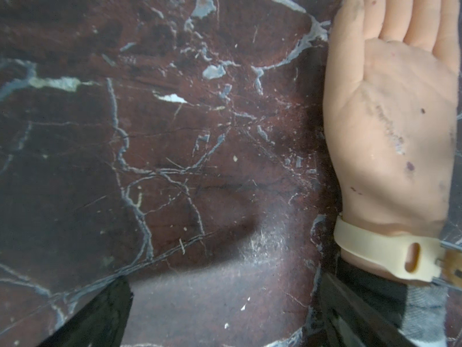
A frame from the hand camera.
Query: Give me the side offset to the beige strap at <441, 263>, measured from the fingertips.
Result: 10.8 cm right
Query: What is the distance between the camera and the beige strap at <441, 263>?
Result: approximately 9.6 cm
